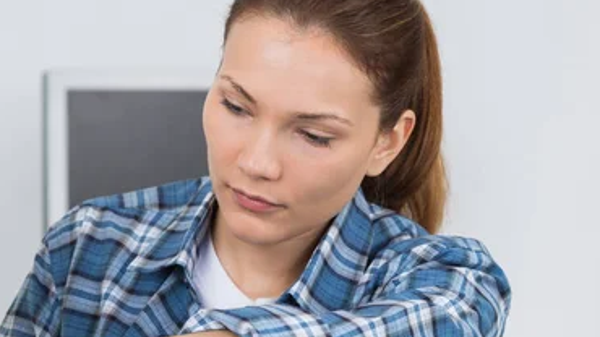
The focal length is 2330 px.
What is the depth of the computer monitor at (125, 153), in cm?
374.9
